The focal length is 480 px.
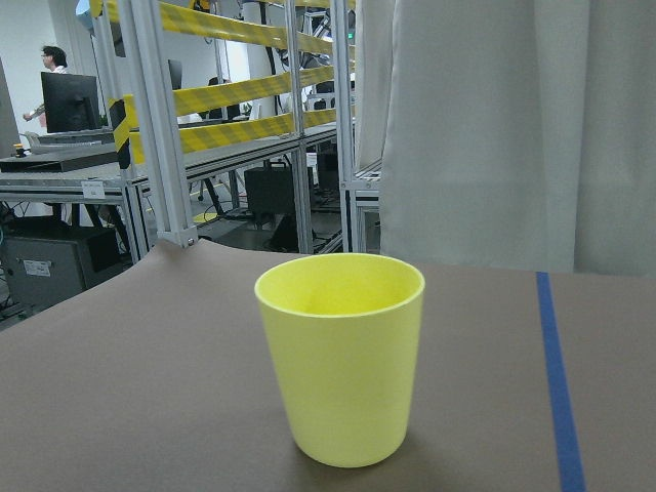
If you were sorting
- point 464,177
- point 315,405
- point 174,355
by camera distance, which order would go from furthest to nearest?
point 464,177, point 174,355, point 315,405

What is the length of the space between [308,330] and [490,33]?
2.863 ft

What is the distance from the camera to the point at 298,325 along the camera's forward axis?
0.186m

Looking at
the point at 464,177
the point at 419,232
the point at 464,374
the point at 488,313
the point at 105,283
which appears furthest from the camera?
the point at 419,232

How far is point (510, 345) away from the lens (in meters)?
0.320

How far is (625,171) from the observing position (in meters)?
0.882

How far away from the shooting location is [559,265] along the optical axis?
0.901 meters

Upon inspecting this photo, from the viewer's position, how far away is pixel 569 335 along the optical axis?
1.076 ft

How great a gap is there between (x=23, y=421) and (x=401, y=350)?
0.754ft

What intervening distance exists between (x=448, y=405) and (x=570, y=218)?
2.378ft

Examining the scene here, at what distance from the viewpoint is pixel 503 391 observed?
0.274 meters

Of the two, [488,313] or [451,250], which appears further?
[451,250]

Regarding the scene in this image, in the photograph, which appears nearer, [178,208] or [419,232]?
[178,208]

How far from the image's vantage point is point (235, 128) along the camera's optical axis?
1.829 metres

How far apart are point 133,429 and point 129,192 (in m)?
1.153

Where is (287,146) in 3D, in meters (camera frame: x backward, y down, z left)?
(-2.111, -0.452, 0.180)

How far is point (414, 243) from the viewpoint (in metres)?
1.055

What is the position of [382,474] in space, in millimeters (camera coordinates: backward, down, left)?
(-219, 104, -25)

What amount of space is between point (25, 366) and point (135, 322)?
0.083 m

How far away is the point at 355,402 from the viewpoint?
200 mm

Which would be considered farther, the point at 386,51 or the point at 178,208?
the point at 386,51

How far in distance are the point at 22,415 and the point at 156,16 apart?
38.9 cm

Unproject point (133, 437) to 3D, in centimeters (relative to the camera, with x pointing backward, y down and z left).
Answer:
(-25.6, 10.2, 10.5)
